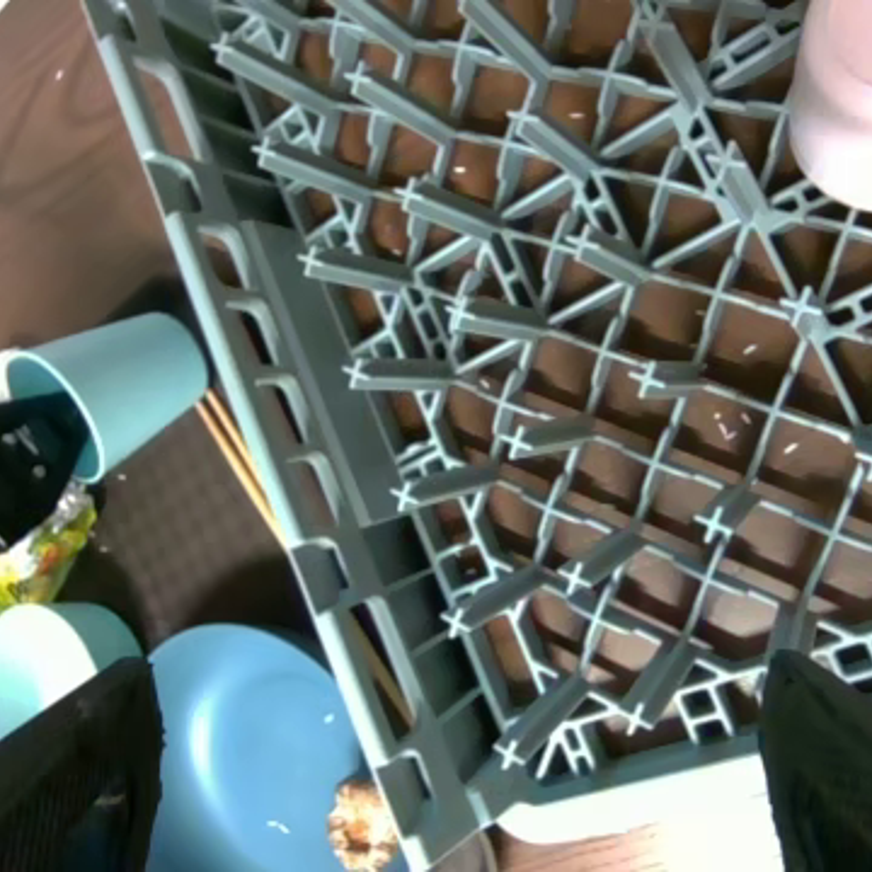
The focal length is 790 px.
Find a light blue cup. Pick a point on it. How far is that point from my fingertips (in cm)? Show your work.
Where the fingertips would meet: at (465, 720), depth ≈ 9.5 cm
Light blue cup: at (127, 366), depth ≈ 40.4 cm
Ahead = object depth − fingertip depth = 40.4 − 9.5 = 30.9 cm
Right of the fingertips ≈ -17.5 cm
Down from the fingertips ≈ -6.8 cm
Distance = √(ahead² + right² + down²) = √(30.9² + (-17.5)² + (-6.8)²) = 36.2 cm
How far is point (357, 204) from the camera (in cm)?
40.8
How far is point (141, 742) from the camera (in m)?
0.091
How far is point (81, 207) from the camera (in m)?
0.516
